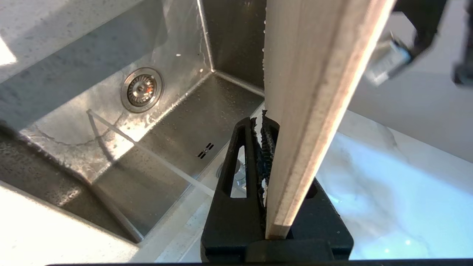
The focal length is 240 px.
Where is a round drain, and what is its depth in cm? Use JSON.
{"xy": [142, 89], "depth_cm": 57.5}
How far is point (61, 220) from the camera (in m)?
0.29
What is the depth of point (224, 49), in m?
0.67
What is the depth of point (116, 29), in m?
0.46
